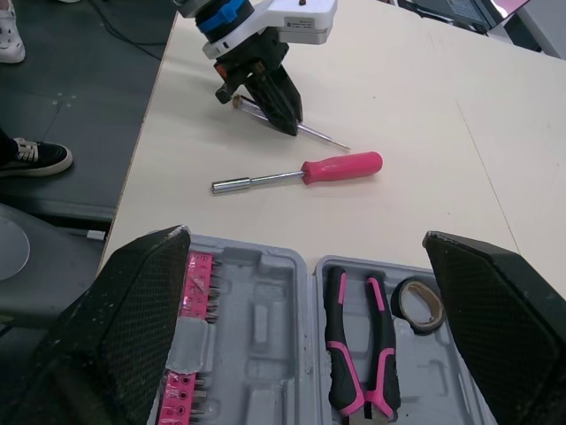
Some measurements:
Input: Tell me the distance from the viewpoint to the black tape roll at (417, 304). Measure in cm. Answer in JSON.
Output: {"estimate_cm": 27.9}
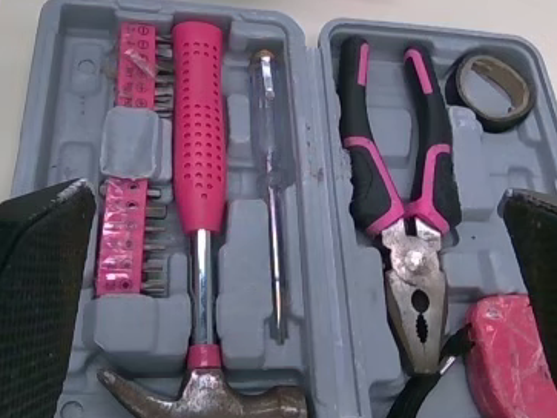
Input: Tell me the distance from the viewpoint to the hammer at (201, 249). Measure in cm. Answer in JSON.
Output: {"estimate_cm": 23.7}
